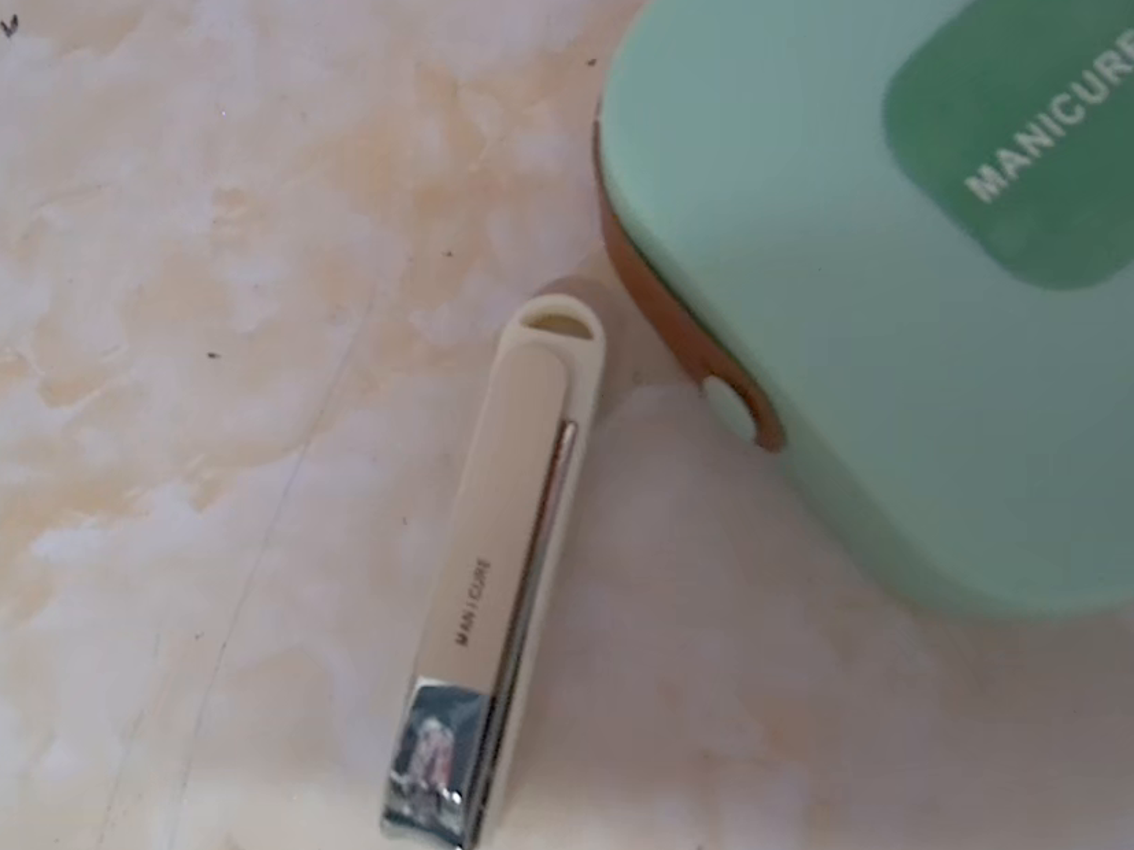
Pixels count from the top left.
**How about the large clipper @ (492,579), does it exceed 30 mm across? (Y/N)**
N

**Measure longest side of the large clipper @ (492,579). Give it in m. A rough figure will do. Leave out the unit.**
0.09

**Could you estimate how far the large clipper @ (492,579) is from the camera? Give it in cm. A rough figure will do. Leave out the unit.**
16

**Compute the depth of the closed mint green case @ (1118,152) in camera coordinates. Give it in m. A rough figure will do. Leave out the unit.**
0.13

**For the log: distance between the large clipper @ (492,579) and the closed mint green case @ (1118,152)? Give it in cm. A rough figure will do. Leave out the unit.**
11

